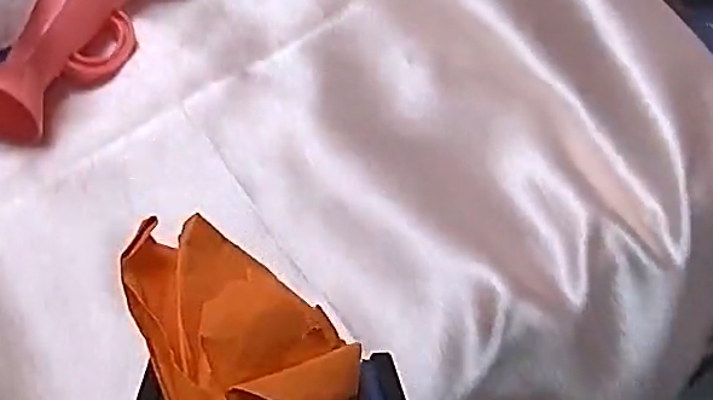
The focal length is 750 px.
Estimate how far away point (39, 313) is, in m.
0.182
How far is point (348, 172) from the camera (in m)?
0.195
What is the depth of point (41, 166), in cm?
21.4
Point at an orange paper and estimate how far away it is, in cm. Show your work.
Position in the image: (287, 376)
Edges: (151, 359), (321, 310)
Apparent span = sqrt((321 - 151)^2 + (359 - 310)^2) = 177 px
Real span: about 3.0 cm
Depth = focal length * real span / apparent span = 750 * 3.0 / 177 = 12.7 cm
